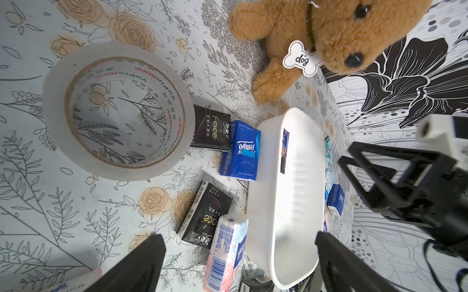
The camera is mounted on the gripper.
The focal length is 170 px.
To shift a zoomed-in viewing window from the blue packet at x=239, y=160 over to the tape roll, would the window move right or left?
Left.
If the tape roll rolls and bumps the black Face packet at x=212, y=121, does the black Face packet at x=212, y=121 get pushed right or left as the camera sees it?
Right.
